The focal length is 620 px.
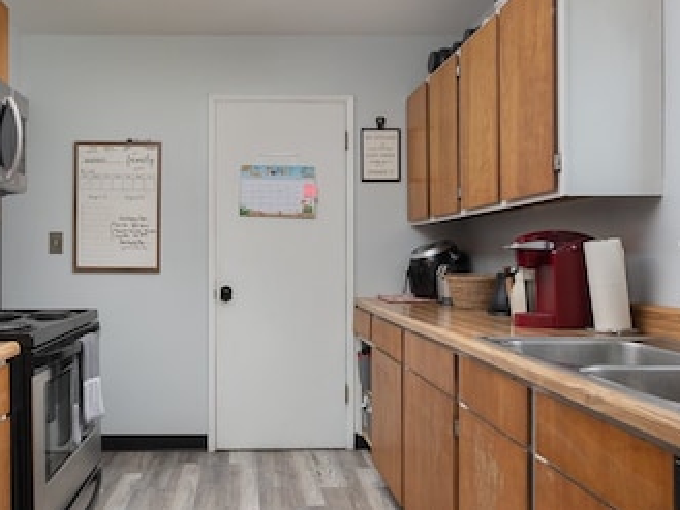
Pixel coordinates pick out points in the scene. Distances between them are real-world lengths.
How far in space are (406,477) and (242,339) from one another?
1.35m

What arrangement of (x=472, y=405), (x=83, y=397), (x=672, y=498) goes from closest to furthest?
(x=672, y=498), (x=472, y=405), (x=83, y=397)

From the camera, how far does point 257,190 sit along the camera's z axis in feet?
11.7

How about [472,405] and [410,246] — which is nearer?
[472,405]

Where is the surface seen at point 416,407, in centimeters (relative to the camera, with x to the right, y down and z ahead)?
(28, 58, 241)

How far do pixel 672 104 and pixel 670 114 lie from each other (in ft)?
0.10

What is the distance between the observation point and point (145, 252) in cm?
348

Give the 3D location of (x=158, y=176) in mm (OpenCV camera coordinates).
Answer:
(-1068, -458, 3477)

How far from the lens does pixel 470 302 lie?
3.02 m

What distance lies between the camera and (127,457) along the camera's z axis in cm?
336

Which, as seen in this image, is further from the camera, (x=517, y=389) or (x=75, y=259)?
(x=75, y=259)

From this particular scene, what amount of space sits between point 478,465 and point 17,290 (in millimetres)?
2765

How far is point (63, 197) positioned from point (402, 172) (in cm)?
199

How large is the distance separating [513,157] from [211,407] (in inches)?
87.2

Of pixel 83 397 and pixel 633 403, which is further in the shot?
pixel 83 397

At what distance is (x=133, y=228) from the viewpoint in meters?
3.47

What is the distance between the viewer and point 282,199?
359cm

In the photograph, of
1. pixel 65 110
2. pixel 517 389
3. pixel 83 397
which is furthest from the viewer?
pixel 65 110

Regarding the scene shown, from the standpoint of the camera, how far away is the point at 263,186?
3.57 metres

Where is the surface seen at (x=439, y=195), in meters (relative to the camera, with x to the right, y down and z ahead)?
(0.47, -0.29, 3.09)

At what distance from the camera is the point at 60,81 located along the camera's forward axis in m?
3.42

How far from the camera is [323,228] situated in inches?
142

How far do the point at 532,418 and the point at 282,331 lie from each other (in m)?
2.23
